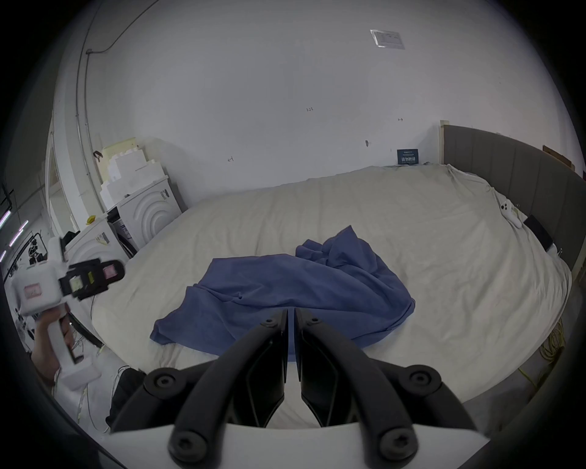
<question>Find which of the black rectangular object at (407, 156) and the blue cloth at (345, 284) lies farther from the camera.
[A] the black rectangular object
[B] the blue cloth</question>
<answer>[A]</answer>
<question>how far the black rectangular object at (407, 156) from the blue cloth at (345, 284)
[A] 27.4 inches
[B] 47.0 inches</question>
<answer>[B]</answer>
